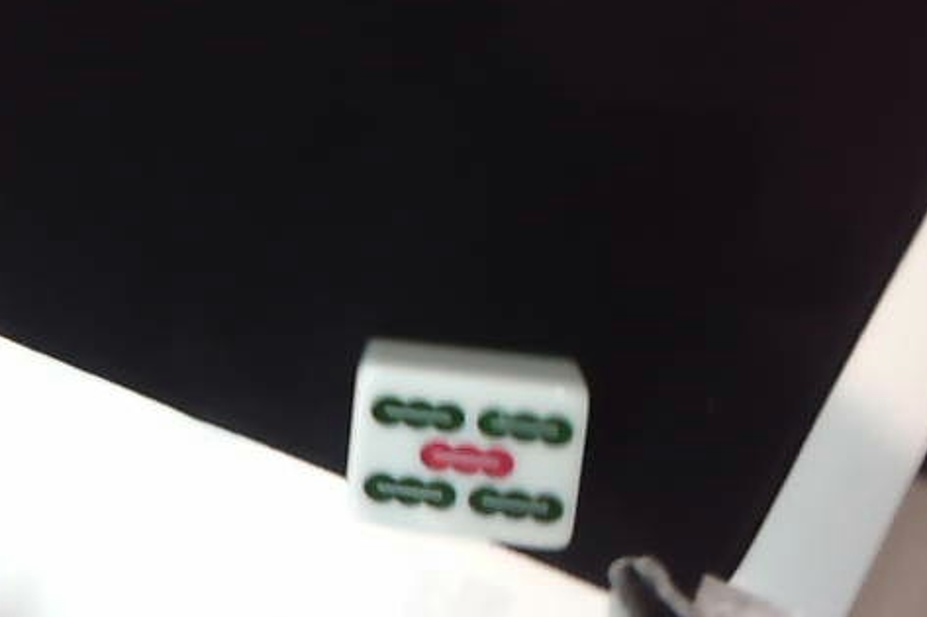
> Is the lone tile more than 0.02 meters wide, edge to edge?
Yes
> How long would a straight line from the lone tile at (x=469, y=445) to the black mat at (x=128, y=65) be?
About 0.105 meters.
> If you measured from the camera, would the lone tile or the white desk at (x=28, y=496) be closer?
The lone tile, I think.
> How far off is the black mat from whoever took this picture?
The camera is 0.188 meters from the black mat.
